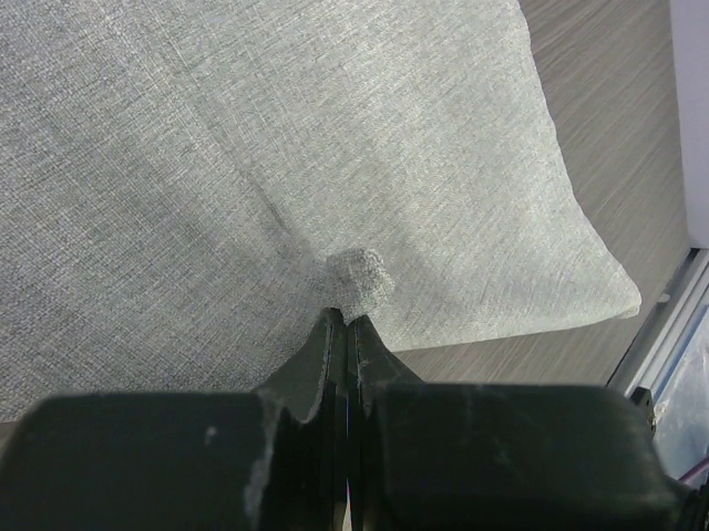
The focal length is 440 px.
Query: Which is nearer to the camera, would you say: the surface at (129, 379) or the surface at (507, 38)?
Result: surface at (129, 379)
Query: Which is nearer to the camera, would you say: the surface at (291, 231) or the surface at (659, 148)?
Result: surface at (291, 231)
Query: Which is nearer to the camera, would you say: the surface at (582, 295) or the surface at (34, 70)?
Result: surface at (34, 70)
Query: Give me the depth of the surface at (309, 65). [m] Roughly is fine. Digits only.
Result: 0.16
